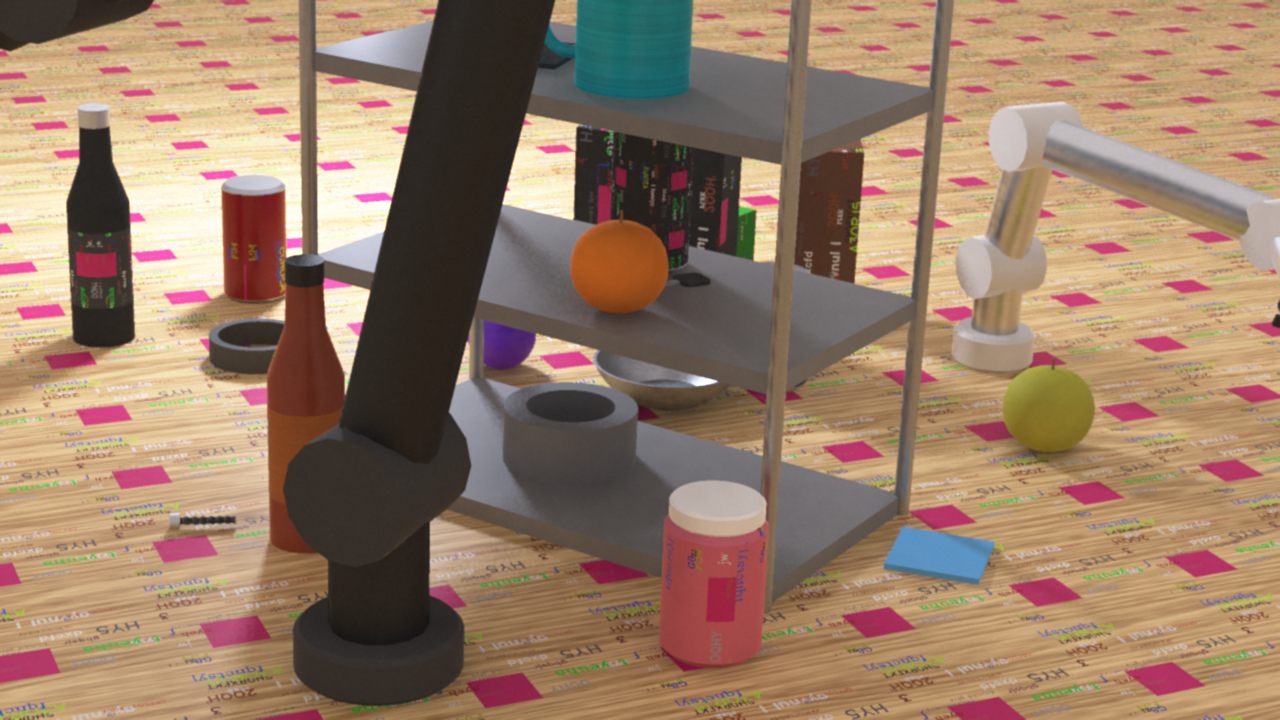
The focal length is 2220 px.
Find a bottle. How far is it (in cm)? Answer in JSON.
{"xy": [99, 239], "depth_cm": 211.6}
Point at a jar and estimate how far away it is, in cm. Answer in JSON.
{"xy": [713, 574], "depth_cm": 155.2}
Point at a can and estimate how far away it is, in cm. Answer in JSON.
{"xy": [254, 238], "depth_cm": 226.5}
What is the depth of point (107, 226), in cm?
211.5
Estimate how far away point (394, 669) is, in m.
1.502
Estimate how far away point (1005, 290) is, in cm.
216.7
